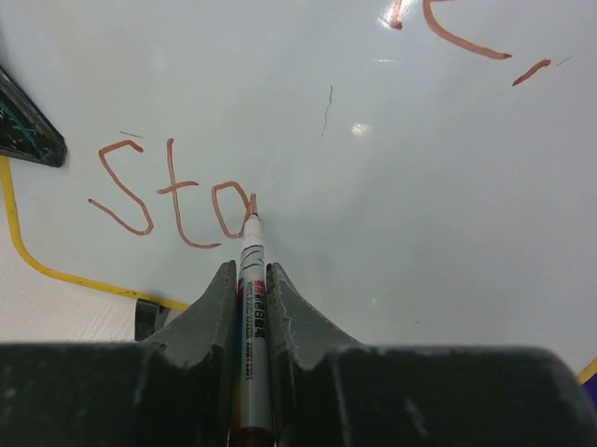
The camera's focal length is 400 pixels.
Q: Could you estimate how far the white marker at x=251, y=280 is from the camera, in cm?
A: Around 13.1 centimeters.
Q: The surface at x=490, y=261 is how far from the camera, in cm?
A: Around 22.7 centimeters.
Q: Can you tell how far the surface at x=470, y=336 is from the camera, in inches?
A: Around 9.9 inches.
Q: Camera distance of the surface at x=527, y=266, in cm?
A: Around 22.8 centimeters.
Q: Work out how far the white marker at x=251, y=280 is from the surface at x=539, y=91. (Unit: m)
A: Around 0.151 meters.
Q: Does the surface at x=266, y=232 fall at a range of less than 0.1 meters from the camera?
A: No.
